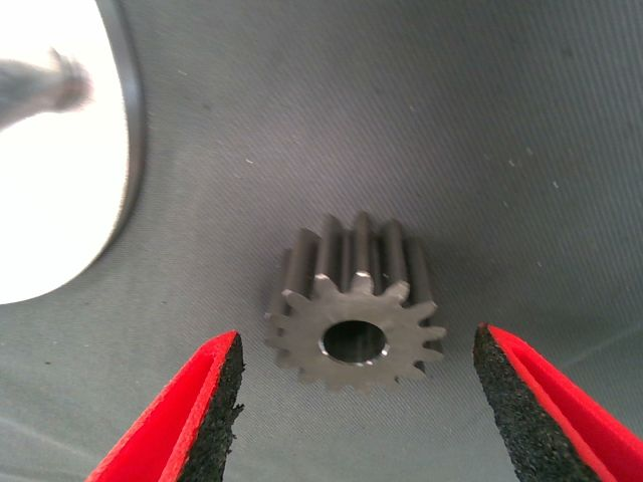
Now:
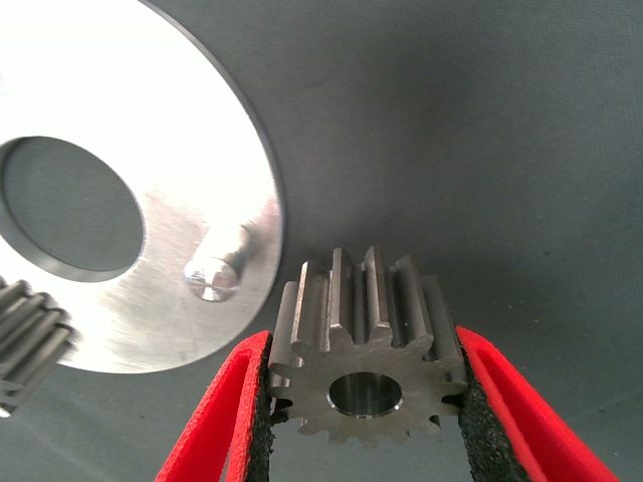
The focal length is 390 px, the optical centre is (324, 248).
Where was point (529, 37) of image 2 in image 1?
out of view
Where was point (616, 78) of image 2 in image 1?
out of view
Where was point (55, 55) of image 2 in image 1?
out of view
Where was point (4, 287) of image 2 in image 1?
out of view
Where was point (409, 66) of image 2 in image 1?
out of view
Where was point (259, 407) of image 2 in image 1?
on the gripper
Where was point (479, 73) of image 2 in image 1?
out of view
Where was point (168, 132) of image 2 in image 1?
out of view
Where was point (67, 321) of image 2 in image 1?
out of view
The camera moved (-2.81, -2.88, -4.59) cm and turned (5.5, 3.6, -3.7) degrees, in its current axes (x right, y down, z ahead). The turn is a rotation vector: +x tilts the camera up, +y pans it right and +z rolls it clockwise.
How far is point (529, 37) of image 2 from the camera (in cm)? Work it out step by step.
Same point in image 1: out of view, so can't triangulate
Depth by eye: about 9.8 cm
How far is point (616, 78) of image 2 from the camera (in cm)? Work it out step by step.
Same point in image 1: out of view, so can't triangulate
Depth by eye: about 10.1 cm
